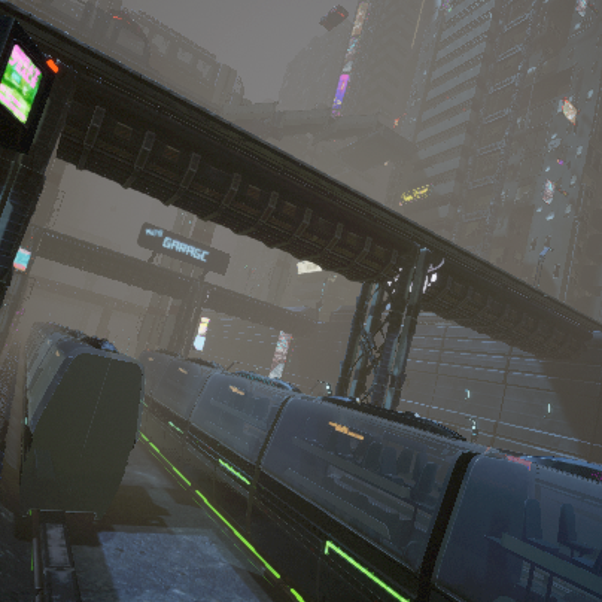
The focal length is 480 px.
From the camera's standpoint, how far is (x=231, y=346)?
71.1 m

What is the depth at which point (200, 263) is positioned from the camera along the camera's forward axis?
1698 inches

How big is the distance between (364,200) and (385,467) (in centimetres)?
925

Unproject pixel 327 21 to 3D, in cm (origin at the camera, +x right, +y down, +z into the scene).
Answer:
(353, -3405, 6022)

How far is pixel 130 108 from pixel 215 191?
10.3ft

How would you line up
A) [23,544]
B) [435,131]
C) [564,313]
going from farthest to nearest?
[435,131], [564,313], [23,544]

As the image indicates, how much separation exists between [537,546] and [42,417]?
43.7ft

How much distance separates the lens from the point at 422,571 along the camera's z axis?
30.4 ft

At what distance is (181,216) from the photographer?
65647 millimetres

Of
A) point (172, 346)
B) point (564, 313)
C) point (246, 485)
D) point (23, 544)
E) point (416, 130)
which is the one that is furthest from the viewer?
point (416, 130)

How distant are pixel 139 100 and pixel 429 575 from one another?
46.1 feet

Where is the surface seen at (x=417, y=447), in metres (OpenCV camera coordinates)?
(3.47, 4.32, 13.52)

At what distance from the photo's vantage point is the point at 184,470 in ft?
75.7

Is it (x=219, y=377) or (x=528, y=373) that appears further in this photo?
(x=528, y=373)

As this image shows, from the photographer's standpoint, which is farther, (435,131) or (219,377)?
(435,131)

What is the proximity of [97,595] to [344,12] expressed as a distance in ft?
205

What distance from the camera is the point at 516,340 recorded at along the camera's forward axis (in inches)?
927

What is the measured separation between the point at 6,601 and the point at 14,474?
990 cm

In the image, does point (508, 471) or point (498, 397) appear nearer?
point (508, 471)

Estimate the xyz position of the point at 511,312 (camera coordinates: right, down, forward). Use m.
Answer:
(10.09, 0.54, 21.83)

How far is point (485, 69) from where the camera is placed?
56458mm

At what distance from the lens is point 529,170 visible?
159ft

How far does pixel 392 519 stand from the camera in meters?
12.9
